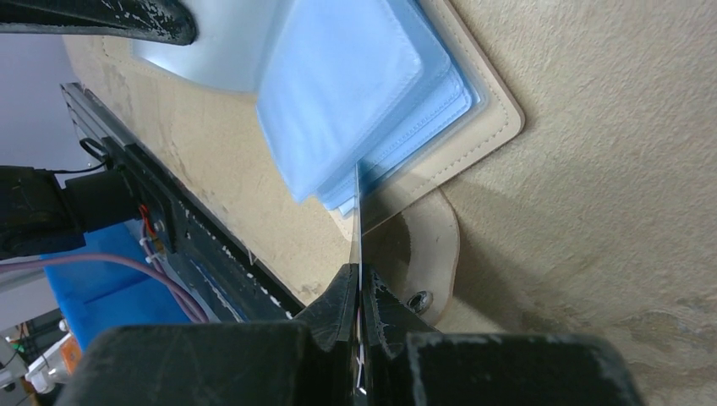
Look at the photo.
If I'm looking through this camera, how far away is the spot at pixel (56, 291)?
Depth: 472 mm.
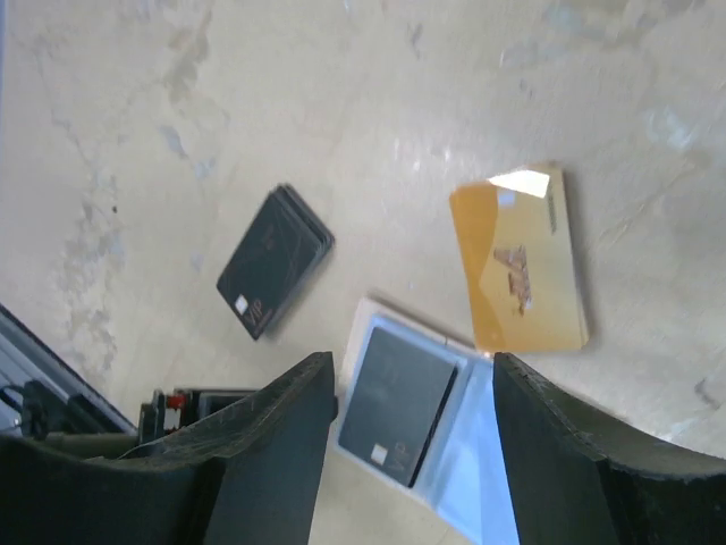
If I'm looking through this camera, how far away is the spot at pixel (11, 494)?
Depth: 38 mm.
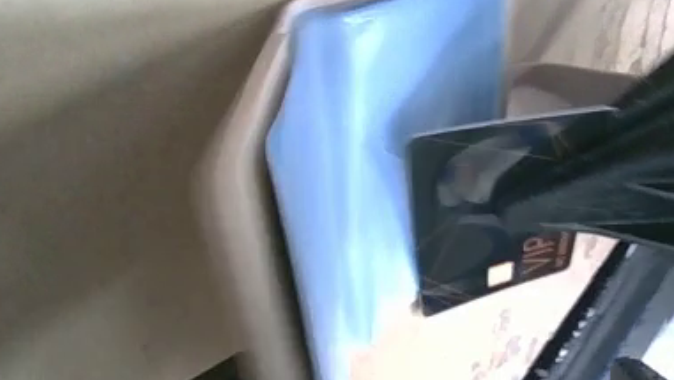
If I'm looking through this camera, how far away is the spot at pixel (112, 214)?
Depth: 157 mm.
